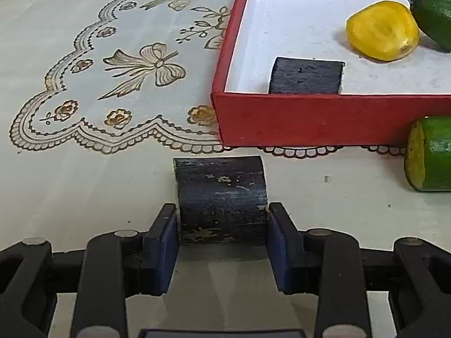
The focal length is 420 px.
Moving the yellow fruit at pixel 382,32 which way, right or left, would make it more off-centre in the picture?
right
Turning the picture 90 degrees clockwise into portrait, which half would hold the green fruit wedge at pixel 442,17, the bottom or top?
bottom
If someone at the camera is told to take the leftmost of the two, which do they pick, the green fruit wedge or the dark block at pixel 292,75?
the dark block
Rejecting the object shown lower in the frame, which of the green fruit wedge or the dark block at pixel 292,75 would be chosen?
the green fruit wedge
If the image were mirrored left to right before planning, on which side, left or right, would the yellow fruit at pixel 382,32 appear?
left
